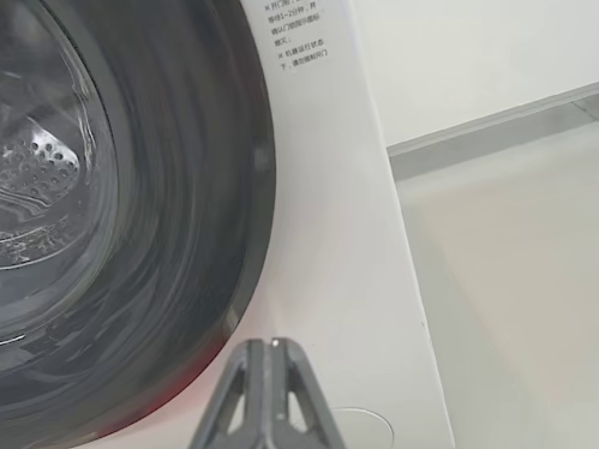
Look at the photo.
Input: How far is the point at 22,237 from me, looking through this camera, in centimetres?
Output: 45.7 cm
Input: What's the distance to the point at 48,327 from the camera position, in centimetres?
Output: 43.7 cm
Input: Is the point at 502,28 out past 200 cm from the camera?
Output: nope
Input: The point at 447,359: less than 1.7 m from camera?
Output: yep
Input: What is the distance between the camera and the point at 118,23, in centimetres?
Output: 35.6 cm
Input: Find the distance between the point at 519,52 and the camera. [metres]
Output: 1.043 m
